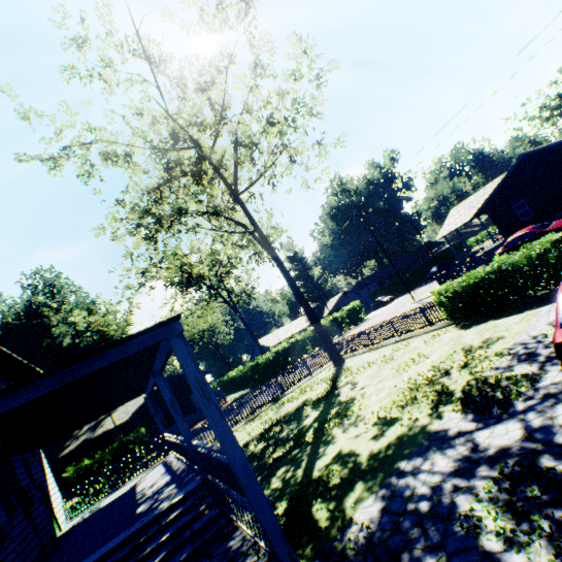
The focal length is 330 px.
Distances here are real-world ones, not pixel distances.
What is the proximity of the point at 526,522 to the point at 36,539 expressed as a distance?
14.3 m

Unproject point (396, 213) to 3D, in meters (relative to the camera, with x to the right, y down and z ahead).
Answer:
(25.27, -14.49, 70.88)

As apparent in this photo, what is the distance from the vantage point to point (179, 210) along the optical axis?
2351 centimetres

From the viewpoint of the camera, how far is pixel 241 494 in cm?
618

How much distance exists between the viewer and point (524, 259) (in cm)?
1132

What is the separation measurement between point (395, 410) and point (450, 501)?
4469mm

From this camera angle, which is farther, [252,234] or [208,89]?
[252,234]

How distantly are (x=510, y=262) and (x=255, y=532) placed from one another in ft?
39.1

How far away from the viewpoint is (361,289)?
247ft

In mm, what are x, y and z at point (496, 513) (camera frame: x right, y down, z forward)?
(2733, 2941, 4015)

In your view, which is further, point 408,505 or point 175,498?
point 175,498

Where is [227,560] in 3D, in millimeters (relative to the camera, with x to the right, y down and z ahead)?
(-1057, 5593, 6583)

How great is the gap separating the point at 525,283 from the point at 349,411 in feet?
26.0

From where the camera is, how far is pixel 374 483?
246 inches

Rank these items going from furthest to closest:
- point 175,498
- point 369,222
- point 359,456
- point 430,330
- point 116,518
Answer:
1. point 369,222
2. point 430,330
3. point 116,518
4. point 175,498
5. point 359,456

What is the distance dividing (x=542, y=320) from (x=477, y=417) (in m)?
5.01

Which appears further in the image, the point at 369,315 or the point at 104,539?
the point at 369,315

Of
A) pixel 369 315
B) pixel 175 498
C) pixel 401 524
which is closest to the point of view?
pixel 401 524

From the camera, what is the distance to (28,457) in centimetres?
1393

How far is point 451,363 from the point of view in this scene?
10184 mm

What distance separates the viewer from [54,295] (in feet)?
197

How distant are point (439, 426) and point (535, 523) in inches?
131

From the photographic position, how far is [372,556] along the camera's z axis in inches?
178
